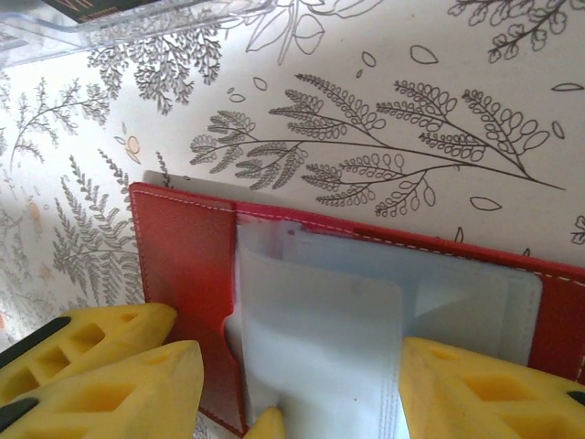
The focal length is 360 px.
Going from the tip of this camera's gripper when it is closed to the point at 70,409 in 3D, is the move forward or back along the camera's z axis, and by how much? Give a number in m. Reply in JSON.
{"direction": "back", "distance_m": 0.030}

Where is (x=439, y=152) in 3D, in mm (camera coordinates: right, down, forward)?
(34, -16, 85)

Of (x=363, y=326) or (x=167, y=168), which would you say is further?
(x=167, y=168)

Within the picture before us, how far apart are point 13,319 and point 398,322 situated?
35.5 centimetres

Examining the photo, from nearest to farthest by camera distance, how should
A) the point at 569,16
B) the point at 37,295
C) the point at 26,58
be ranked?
the point at 569,16 → the point at 26,58 → the point at 37,295

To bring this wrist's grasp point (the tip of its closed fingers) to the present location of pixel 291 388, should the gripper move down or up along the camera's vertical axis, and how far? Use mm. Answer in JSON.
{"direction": "down", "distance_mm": 20}

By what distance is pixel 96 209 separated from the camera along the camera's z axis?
18.1cm

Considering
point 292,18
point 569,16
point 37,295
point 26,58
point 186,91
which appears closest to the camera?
point 569,16

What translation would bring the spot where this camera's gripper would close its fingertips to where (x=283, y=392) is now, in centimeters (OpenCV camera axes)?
(-0.5, 2.3, 2.7)

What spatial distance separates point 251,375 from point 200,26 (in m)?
0.12

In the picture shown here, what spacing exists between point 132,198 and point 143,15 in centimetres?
7.1

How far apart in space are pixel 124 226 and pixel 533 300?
0.16 metres

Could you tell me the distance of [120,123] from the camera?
151 millimetres

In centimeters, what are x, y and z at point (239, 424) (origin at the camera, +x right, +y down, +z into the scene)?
(-2.4, 8.9, 15.3)

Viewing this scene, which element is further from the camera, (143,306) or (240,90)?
(143,306)

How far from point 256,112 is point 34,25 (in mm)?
140

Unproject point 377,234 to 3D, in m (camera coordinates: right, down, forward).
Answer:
(0.022, 0.004, 0.096)

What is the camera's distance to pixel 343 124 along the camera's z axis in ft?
0.32

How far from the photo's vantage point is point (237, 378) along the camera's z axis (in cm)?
14.3

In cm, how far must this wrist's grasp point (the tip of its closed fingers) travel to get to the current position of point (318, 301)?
1.7

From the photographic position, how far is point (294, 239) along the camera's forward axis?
108 mm

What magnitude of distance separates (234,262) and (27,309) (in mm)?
253

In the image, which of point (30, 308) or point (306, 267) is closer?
point (306, 267)

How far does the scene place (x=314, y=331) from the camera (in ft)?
0.35

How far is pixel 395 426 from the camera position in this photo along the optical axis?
0.10 m

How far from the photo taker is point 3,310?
1.052 ft

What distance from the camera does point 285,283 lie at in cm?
10.8
